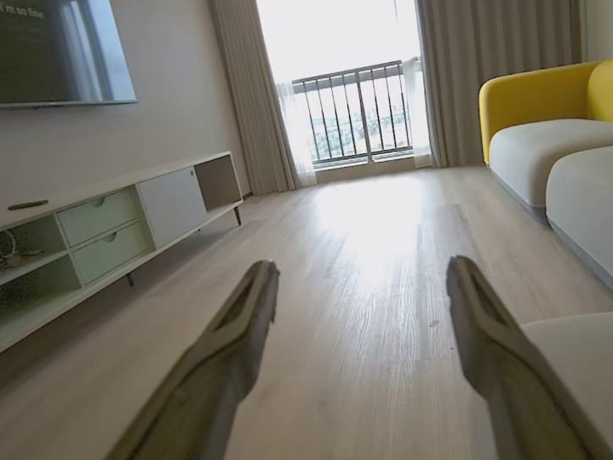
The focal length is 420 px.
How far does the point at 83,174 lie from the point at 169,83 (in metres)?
0.992

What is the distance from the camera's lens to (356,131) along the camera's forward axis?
11.828ft

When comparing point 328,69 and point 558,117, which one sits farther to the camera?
point 328,69

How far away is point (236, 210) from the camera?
117.10 inches

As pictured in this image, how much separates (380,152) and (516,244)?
2184mm

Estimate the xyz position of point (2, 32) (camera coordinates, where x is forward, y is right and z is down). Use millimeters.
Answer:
(1649, -1134, -738)

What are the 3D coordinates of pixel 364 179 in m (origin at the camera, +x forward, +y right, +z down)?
(3.452, 0.485, -0.411)

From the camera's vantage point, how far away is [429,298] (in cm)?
131.8

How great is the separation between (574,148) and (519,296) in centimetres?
66.7

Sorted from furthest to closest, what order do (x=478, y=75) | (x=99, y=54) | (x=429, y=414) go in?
(x=478, y=75), (x=99, y=54), (x=429, y=414)

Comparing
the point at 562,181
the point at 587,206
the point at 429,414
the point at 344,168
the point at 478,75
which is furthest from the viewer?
the point at 344,168

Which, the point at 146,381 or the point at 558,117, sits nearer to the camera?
the point at 146,381

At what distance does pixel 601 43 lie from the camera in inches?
100.14

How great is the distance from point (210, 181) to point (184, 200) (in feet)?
1.055

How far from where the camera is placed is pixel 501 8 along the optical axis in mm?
2929

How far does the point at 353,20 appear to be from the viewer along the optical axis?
3.324m

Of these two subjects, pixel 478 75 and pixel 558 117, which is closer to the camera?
pixel 558 117

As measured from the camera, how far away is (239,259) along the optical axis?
7.026ft

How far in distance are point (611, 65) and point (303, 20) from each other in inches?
92.98

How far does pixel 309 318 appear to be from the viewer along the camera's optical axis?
1398 mm

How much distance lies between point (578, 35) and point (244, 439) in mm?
3434

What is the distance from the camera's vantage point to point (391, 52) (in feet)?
10.921

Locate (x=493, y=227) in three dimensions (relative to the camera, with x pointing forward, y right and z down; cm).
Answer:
(177.3, 81.6, -0.8)
